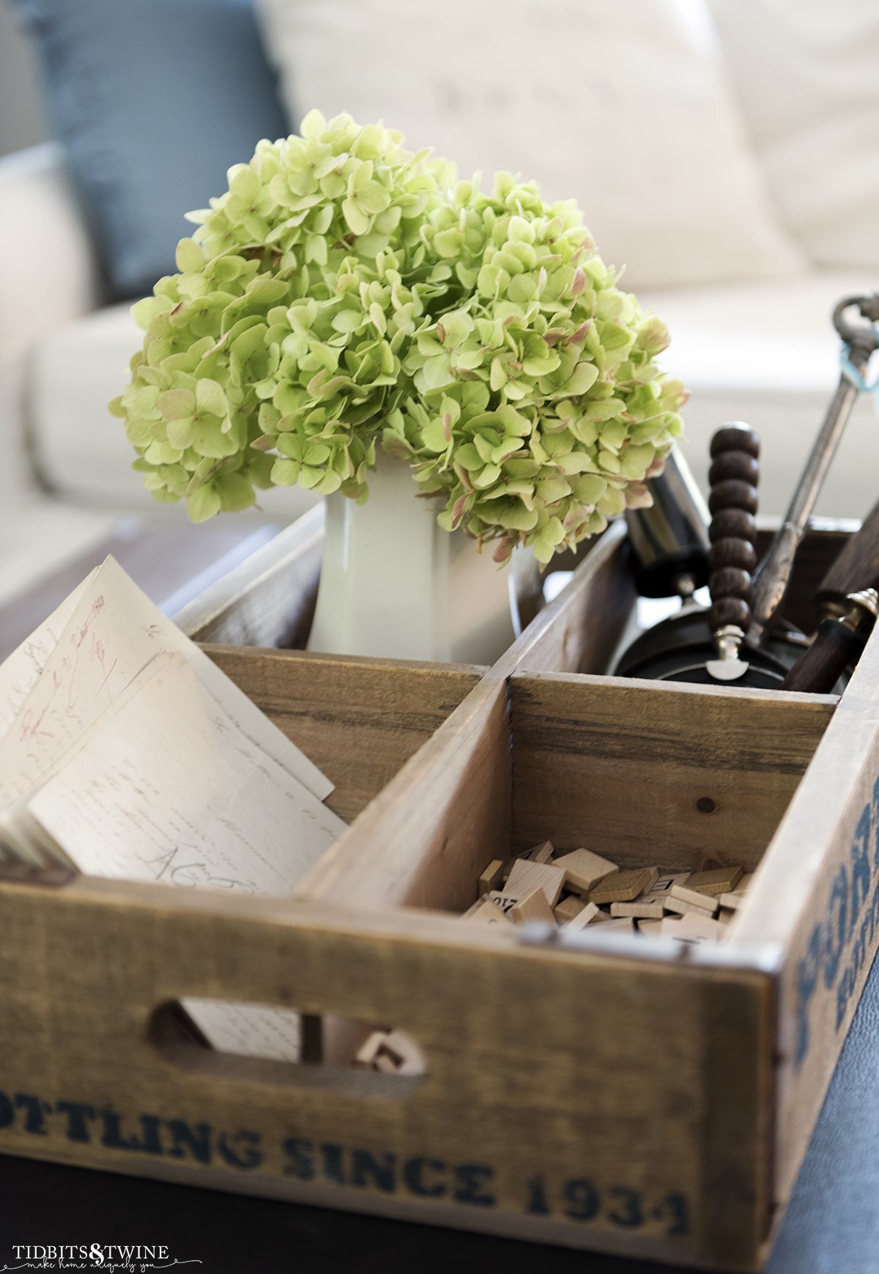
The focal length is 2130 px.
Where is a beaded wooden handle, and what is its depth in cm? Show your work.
Location: (732, 524)
Opposite edges: (727, 626), (734, 424)
Apparent size = sqrt((734 - 727)^2 + (626 - 424)^2) = 202 px
Actual size ≈ 9.3 cm
Depth = focal length * actual size / apparent size = 2130 * 9.3 / 202 = 98.1 cm
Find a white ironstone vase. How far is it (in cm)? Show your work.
Location: (408, 581)
Opposite edges: (327, 520), (502, 652)
Apparent size = sqrt((502 - 327)^2 + (652 - 520)^2) = 219 px
Actual size ≈ 9.6 cm
Depth = focal length * actual size / apparent size = 2130 * 9.6 / 219 = 93.4 cm
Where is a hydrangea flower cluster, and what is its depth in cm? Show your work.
Location: (396, 347)
Opposite edges: (141, 301), (682, 403)
Apparent size = sqrt((682 - 141)^2 + (403 - 301)^2) = 551 px
Actual size ≈ 22.5 cm
Depth = focal length * actual size / apparent size = 2130 * 22.5 / 551 = 87.0 cm
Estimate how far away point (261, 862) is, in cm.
81.2
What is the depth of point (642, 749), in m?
0.846
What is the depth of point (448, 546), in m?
0.924
